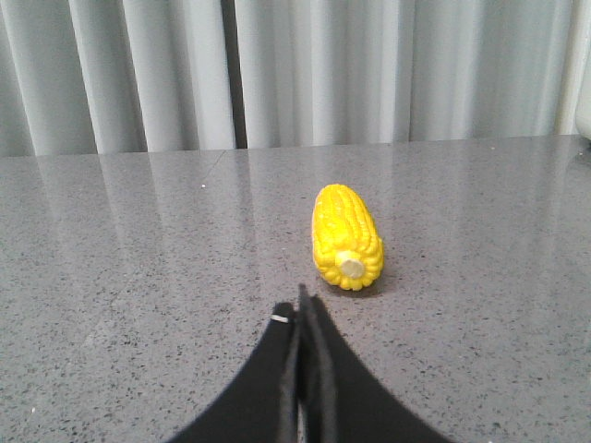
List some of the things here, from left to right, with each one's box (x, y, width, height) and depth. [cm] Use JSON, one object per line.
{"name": "white vertical blind", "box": [0, 0, 591, 155], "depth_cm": 76.2}
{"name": "yellow corn cob", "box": [311, 185, 72, 106], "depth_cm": 30.9}

